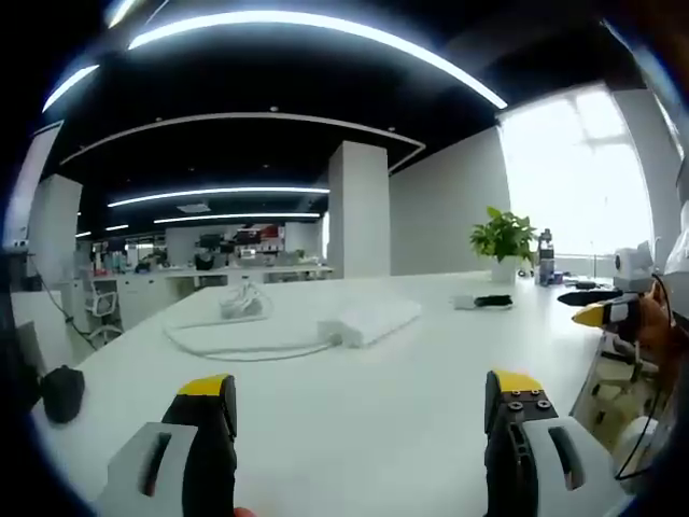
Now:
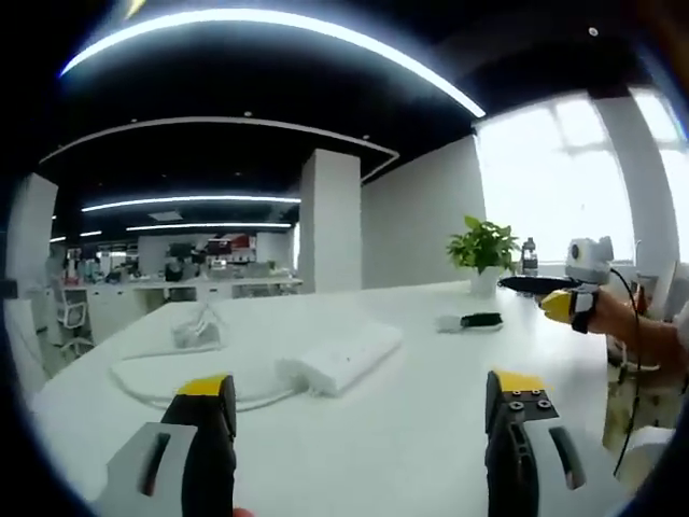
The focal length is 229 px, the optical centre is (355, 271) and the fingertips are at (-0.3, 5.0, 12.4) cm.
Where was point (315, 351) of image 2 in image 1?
[348, 314]
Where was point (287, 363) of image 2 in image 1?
[328, 323]
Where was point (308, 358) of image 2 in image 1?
[343, 319]
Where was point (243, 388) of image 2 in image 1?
[291, 340]
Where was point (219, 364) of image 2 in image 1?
[264, 331]
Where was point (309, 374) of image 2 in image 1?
[343, 332]
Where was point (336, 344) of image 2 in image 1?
[363, 312]
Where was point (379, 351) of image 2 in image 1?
[401, 319]
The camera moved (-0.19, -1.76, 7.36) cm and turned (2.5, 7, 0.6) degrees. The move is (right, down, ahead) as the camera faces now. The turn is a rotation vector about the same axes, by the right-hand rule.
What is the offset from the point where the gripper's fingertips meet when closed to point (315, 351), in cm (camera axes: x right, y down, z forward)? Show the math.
Match in image 1: (348, 314)
Lens distortion: too large to triangulate
Depth ≈ 28.0 cm
Right of the camera ≈ -5.2 cm
Down from the camera ≈ 10.3 cm
Offset = (right, down, depth) − fingertips = (-5.2, 10.3, 28.0) − (-0.3, 5.0, 12.4) = (-4.9, 5.3, 15.6) cm
Between the fingers? no
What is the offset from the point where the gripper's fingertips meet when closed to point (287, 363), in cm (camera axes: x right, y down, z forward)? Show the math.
Match in image 1: (328, 323)
Lens distortion: too large to triangulate
Depth ≈ 25.5 cm
Right of the camera ≈ -8.2 cm
Down from the camera ≈ 11.2 cm
Offset = (right, down, depth) − fingertips = (-8.2, 11.2, 25.5) − (-0.3, 5.0, 12.4) = (-7.9, 6.2, 13.1) cm
Between the fingers? no
